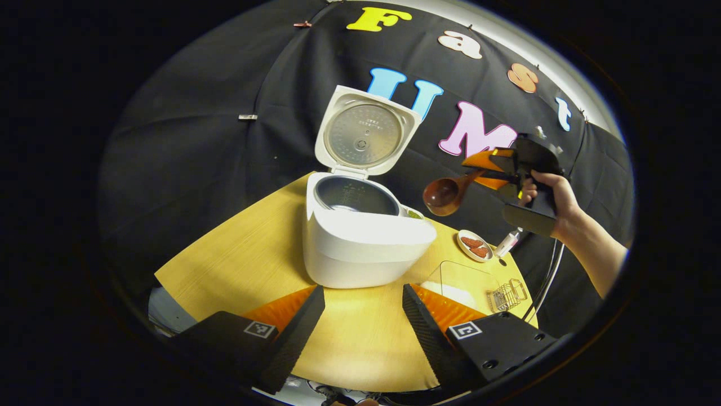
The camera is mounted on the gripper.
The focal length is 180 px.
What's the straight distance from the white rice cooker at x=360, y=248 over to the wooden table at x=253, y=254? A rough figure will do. 0.26 m
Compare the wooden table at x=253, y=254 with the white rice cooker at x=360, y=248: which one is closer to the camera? the white rice cooker
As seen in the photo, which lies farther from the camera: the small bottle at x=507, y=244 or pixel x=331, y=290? the small bottle at x=507, y=244
